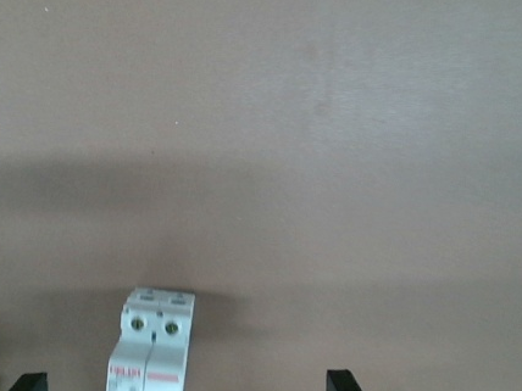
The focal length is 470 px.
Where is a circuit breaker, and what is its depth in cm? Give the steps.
Location: (146, 368)
Edge pixels: (109, 368), (184, 377)
Apparent span = √((184 - 109)² + (377 - 368)²) = 76 px
Real span ≈ 3.6 cm
Depth = focal length · real span / apparent span = 470 · 3.6 / 76 = 22.3 cm
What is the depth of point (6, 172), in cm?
27.6
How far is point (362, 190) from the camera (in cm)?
27.5
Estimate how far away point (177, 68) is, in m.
0.266
